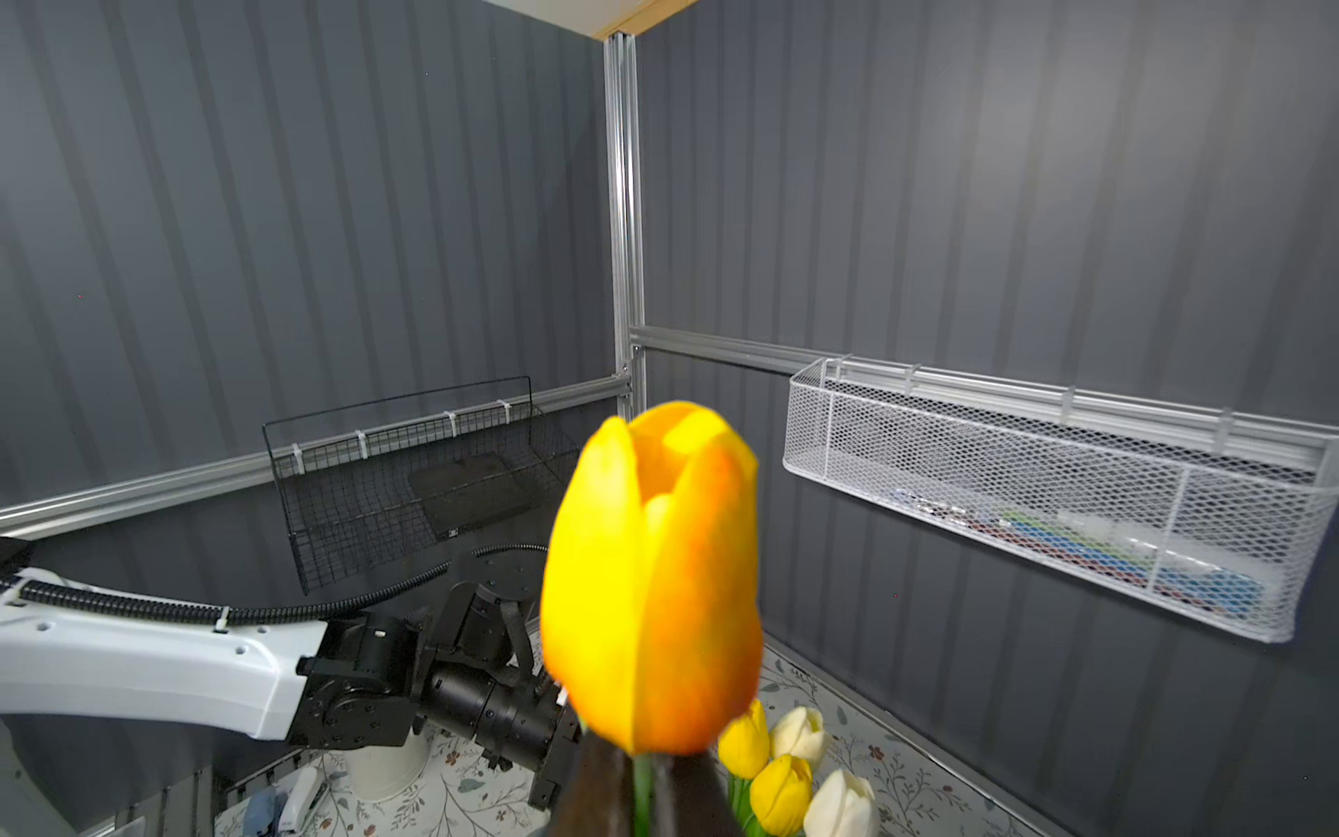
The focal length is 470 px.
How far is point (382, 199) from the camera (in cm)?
63.8
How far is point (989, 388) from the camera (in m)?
0.486
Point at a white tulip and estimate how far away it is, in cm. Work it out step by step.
Location: (839, 803)
Edge pixels: (810, 803), (874, 803)
Apparent size = 874 - 810 = 64 px
True size: about 3.3 cm
Distance from the camera = focal length * true size / apparent size = 470 * 3.3 / 64 = 24.2 cm
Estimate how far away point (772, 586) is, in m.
0.792
